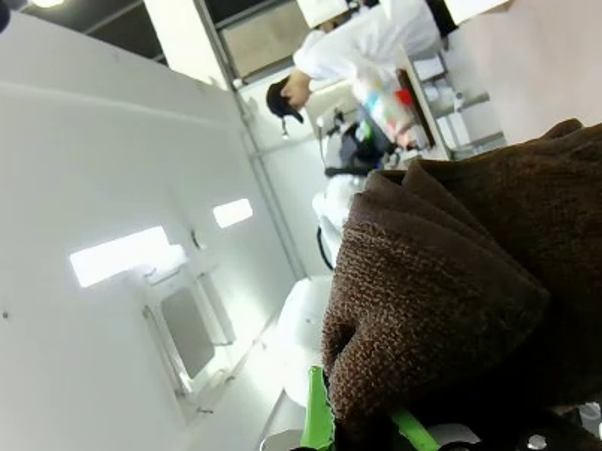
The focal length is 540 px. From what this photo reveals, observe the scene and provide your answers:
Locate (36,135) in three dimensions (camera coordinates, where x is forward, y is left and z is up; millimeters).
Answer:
(2567, 1358, 479)

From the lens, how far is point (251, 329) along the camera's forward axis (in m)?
4.40

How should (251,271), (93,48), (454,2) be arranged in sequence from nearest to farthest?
(454,2)
(93,48)
(251,271)

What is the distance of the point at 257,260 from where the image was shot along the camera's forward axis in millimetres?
5203

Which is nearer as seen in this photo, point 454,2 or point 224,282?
point 454,2

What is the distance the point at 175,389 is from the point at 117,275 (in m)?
0.73

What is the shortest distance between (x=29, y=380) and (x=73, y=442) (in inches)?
13.37

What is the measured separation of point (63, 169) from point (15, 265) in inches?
30.07

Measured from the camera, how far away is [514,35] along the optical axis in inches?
29.59

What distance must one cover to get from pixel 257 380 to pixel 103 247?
181.2cm

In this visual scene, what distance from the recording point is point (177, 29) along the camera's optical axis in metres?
6.46

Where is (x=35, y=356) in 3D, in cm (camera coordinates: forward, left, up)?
(201.5, 108.7, -54.0)

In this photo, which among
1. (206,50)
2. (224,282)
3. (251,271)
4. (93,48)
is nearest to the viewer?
(93,48)

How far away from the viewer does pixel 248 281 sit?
4741 mm

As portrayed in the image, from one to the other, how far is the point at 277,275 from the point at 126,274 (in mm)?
2762

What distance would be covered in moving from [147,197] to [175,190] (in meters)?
0.48

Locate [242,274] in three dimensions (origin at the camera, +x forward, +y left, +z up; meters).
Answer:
(4.699, 0.501, -0.421)

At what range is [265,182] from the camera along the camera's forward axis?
21.175 feet

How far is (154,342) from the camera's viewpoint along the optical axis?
2943 mm

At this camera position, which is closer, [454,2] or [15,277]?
[454,2]

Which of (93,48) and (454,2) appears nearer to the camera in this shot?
(454,2)

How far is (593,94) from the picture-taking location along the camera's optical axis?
557mm

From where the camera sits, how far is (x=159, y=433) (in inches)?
103.11
